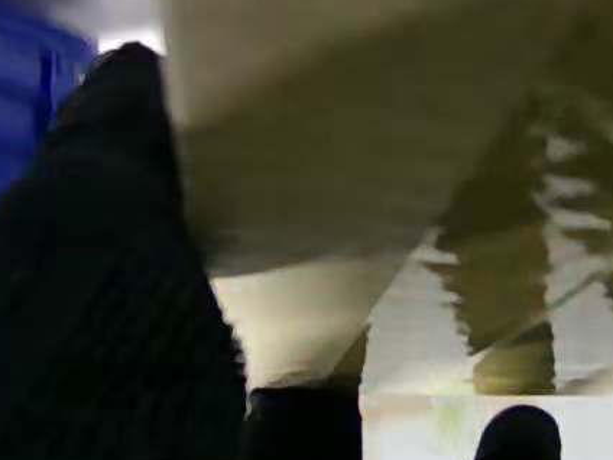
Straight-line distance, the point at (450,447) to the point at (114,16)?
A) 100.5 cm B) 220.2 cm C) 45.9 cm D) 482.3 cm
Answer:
C
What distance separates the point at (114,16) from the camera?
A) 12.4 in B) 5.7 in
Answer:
A
